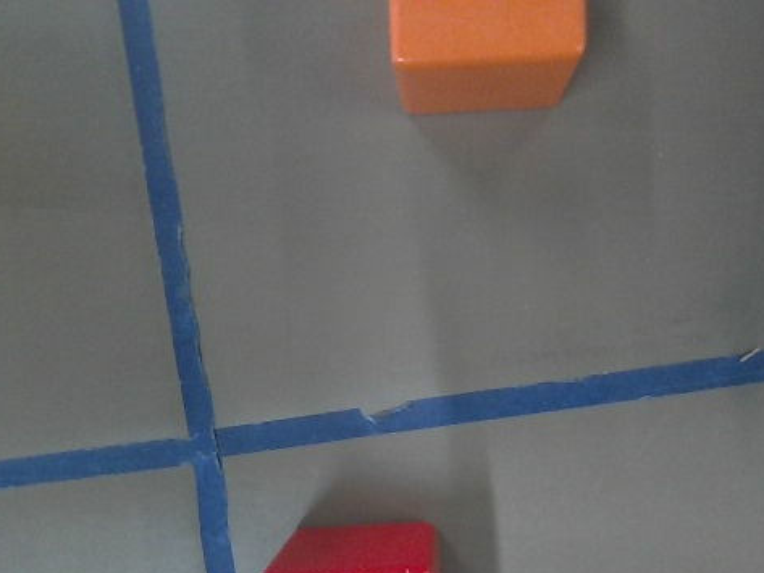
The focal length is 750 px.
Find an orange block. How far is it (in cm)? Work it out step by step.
Location: (465, 55)
Edge pixels: (391, 56), (580, 56)
Apparent span = 580 - 391 = 189 px
True span ≈ 4.8 cm
Depth = focal length · true span / apparent span = 750 · 4.8 / 189 = 19.0 cm
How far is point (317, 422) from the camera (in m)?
0.250
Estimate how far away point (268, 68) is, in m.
0.240
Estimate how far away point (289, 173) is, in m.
0.243
